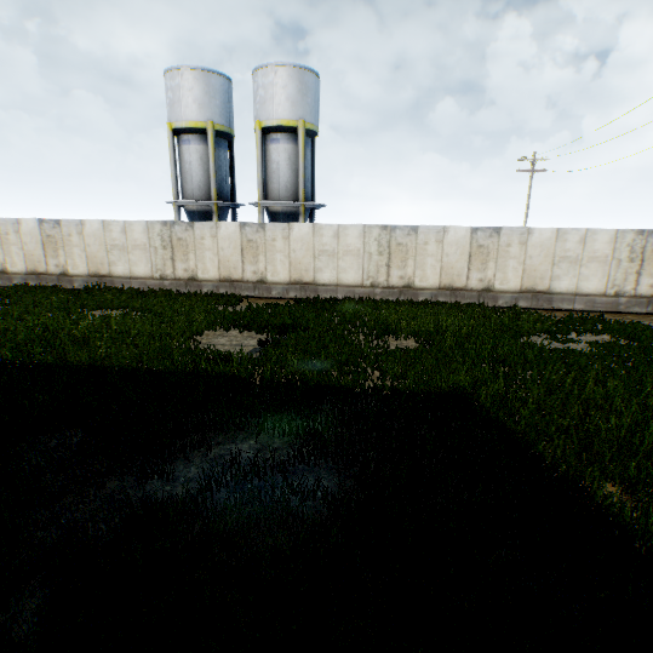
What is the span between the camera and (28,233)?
69.3 feet

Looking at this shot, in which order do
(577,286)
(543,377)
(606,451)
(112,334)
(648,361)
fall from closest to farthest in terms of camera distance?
(606,451)
(543,377)
(648,361)
(112,334)
(577,286)

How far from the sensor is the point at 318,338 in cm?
1197

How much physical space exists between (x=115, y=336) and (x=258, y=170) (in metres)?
16.5

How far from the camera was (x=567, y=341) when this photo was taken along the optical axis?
12781mm

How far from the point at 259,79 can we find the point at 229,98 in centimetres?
302

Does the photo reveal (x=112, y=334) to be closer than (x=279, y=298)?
Yes

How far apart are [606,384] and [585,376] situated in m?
0.81

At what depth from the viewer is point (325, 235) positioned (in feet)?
61.4

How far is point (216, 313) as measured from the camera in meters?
14.9

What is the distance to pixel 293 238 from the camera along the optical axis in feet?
62.3

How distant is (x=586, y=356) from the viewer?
1073 centimetres

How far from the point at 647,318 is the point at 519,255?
20.4ft

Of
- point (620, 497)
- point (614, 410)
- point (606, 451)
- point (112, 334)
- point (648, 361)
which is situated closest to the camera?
point (620, 497)

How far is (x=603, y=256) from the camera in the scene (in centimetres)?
1700

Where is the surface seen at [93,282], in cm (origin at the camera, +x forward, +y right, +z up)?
(2119, -1249, 234)

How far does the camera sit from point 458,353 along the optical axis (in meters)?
10.7

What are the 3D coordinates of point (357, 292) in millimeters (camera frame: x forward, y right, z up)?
(19072, 1561, 1664)

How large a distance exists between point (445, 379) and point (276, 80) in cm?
2159

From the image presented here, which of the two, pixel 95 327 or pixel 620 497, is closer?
pixel 620 497

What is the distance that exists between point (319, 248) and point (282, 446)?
13.7 meters

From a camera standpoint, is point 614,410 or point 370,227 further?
point 370,227

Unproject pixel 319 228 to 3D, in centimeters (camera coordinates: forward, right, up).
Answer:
(1868, -34, 470)
